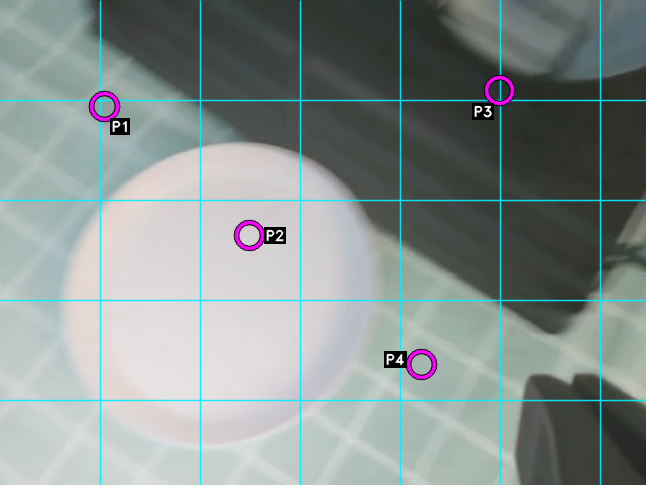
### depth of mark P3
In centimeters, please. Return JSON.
{"answer_cm": 46.1}

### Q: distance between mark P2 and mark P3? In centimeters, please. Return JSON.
{"answer_cm": 21.7}

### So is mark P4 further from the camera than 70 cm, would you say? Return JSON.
{"answer": false}

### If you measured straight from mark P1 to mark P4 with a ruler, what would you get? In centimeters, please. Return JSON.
{"answer_cm": 30.0}

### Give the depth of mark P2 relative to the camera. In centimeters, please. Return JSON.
{"answer_cm": 42.2}

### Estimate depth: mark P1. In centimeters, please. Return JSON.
{"answer_cm": 46.3}

